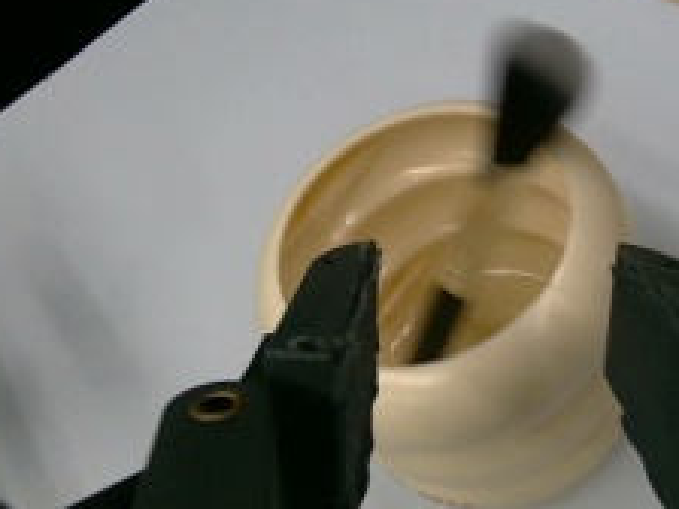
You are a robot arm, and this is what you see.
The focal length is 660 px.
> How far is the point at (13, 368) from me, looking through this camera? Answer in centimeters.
35.2 cm.
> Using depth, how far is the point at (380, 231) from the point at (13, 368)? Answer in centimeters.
22.8 cm.
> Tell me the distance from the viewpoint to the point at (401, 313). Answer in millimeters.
222 mm.
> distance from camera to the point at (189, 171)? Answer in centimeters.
38.0 cm.
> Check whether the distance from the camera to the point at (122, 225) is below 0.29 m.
No.
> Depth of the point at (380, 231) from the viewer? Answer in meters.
0.220 m.
